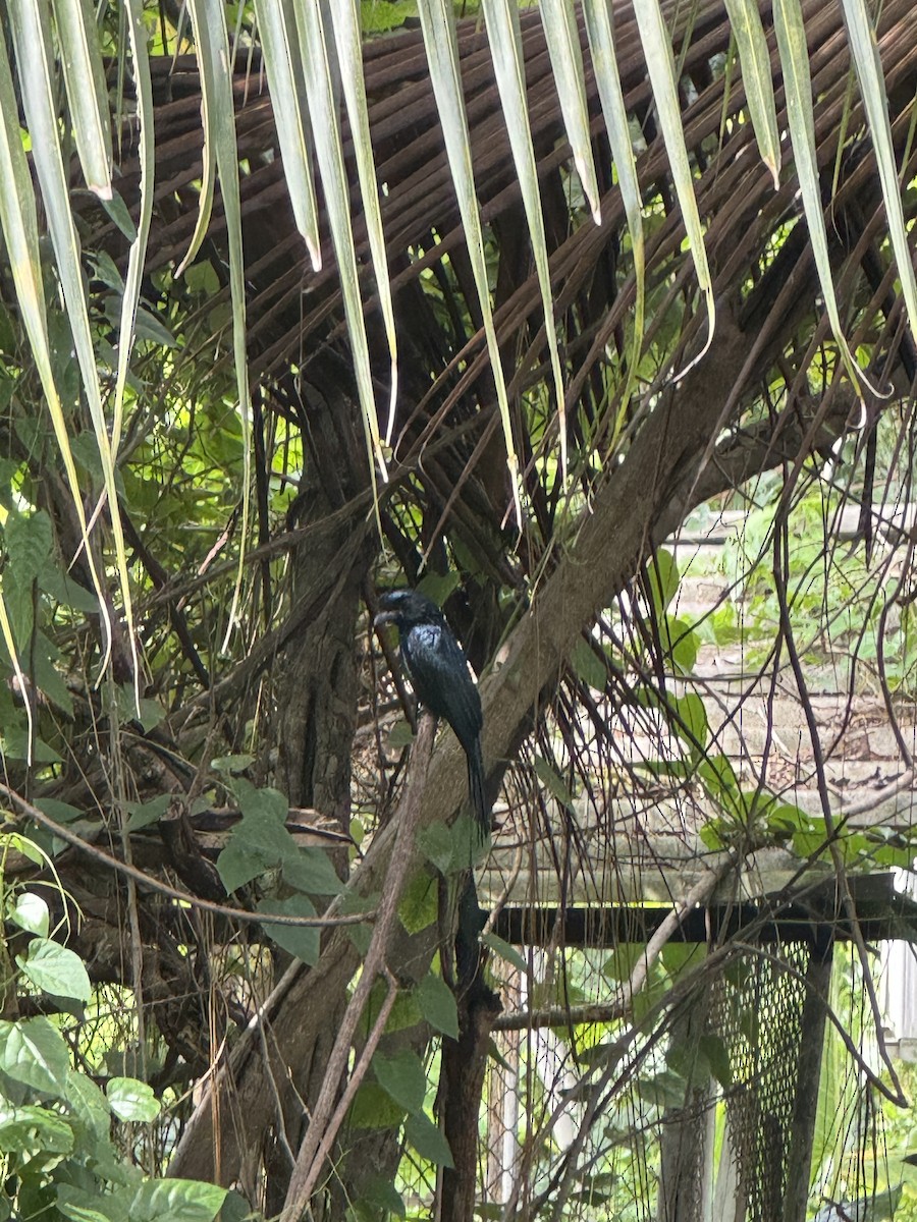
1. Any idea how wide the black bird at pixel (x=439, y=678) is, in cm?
About 6.5 cm.
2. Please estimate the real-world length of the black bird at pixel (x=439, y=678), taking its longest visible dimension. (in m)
My estimate is 0.301 m.
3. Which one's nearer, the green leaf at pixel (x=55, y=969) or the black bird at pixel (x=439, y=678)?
The green leaf, by the look of it.
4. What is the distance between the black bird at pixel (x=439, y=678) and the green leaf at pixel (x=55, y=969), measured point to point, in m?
It's about 0.582 m.
